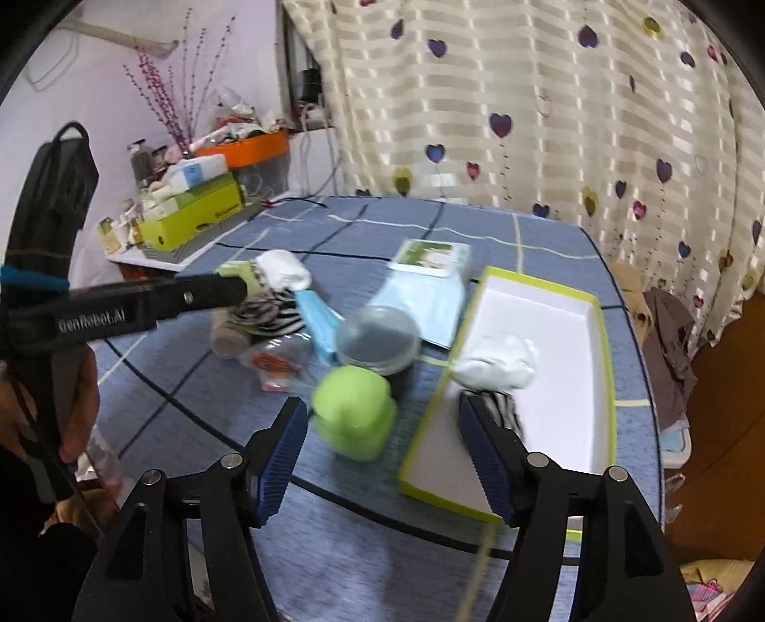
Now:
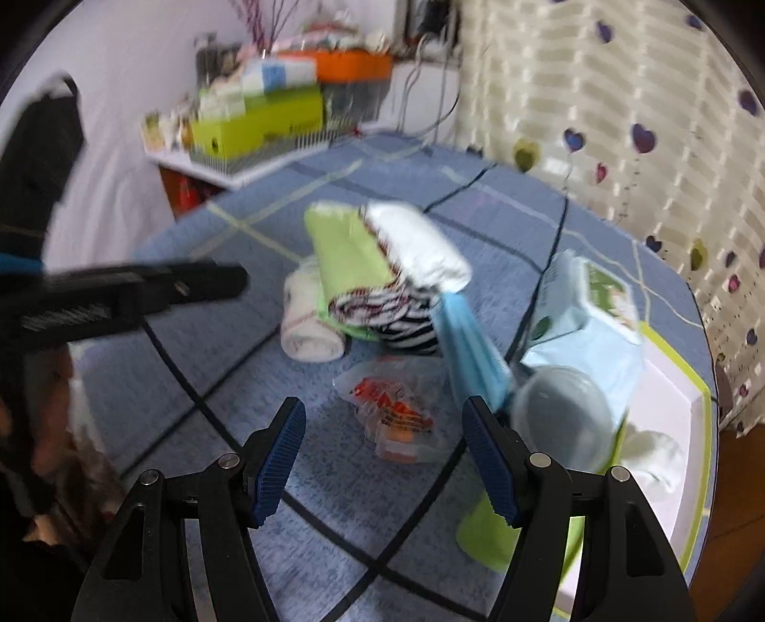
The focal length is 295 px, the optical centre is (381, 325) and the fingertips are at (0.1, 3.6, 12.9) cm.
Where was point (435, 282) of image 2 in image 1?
[286, 285]
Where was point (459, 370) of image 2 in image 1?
[314, 336]
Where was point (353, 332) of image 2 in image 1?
[251, 330]
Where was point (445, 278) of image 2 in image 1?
[292, 281]
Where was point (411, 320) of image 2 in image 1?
[286, 316]
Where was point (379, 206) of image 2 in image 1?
[265, 254]
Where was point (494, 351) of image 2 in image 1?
[333, 317]
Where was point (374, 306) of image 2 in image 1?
[254, 309]
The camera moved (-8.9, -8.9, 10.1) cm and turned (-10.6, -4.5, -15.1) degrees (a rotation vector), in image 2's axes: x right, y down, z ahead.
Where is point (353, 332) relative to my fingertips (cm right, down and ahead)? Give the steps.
In image 1: (251, 330)
Lens distortion: small
Without the rotation = (251, 330) rotated by (10.6, 4.5, 15.1) degrees = (285, 245)
Parallax in y = 245 - 332 = -87 px
Pixels from centre = 245 - 325 = -80 px
Depth = (focal length × move down - pixels from centre × move ahead) / parallax = (295 × (-8.9) - (-80) × 10.1) / (-87) = (-2625.5 - (-808)) / (-87) = -1817.5 / (-87) = 20.9 cm
Right of the camera = (x - centre x) × depth / focal length = (353 - 381) × 20.9 / 295 = -2.0 cm
Down from the camera = (y - centre y) × depth / focal length = (332 - 325) × 20.9 / 295 = 0.5 cm
From the fingertips = (right, down, depth) - fingertips = (-2.0, 0.5, 20.9) - (0.1, 3.6, 12.9) = (-2.1, -3.1, 8.0) cm
Between the fingers? no
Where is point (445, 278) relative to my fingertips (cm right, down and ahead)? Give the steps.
In image 1: (292, 281)
Lens distortion: small
Without the rotation = (292, 281) rotated by (10.6, 4.5, 15.1) degrees = (335, 205)
Parallax in x = 335 - 445 = -110 px
Pixels from centre = 335 - 381 = -46 px
Depth = (focal length × move right - pixels from centre × move ahead) / parallax = (295 × (-8.9) - (-46) × 10.1) / (-110) = (-2625.5 - (-464.6)) / (-110) = -2160.9 / (-110) = 19.6 cm
Right of the camera ≈ 4.4 cm
Down from the camera ≈ -3.2 cm
From the fingertips = (right, down, depth) - fingertips = (4.4, -3.2, 19.6) - (0.1, 3.6, 12.9) = (4.3, -6.8, 6.7) cm
Between the fingers? no
